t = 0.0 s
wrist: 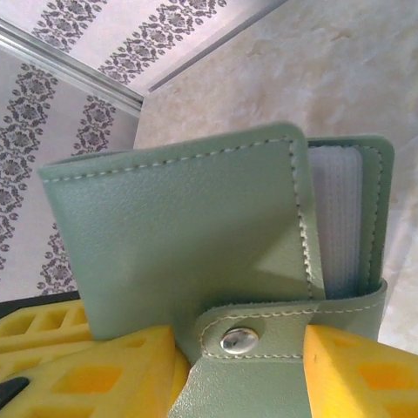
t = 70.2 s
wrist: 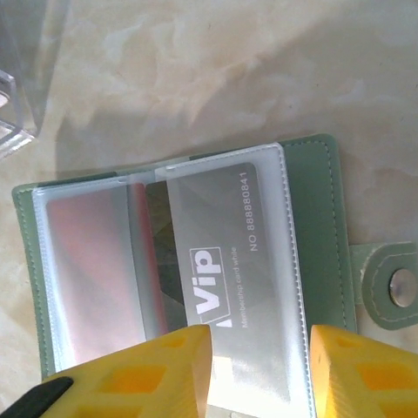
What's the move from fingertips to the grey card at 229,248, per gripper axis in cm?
1.1 centimeters to the left, 0.8 centimeters up and 3.5 centimeters forward
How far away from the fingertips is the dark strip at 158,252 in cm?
approx. 6.4 centimeters
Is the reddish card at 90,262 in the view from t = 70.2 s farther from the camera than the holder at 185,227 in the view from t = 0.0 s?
yes
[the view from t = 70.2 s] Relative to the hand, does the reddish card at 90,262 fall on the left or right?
left
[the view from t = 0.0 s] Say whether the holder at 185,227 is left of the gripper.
yes
